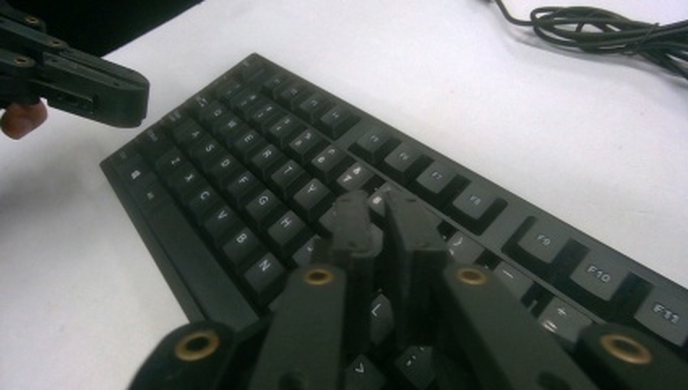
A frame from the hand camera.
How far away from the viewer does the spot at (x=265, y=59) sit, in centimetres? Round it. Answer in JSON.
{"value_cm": 24}

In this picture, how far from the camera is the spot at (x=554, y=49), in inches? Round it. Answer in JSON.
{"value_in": 9}

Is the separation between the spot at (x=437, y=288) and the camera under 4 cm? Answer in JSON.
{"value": false}

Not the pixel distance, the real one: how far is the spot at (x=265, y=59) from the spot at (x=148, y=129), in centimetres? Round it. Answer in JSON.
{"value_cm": 9}

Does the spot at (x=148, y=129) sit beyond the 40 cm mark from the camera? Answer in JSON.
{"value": false}

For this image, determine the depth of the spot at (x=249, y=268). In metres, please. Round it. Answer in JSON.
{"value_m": 0.15}

